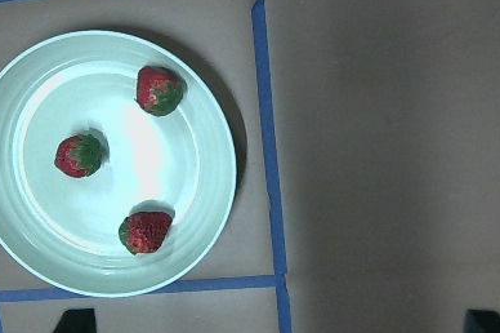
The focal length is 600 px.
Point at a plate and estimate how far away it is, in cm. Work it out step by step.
Position in the image: (13, 207)
Opposite edges: (81, 32), (125, 295)
Apparent span = √((125 - 81)² + (295 - 32)²) = 267 px
Real span ≈ 20.0 cm
Depth = focal length × real span / apparent span = 600 × 20.0 / 267 = 44.9 cm
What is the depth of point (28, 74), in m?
0.44
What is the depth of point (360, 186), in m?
0.45
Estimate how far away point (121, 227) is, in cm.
45.0
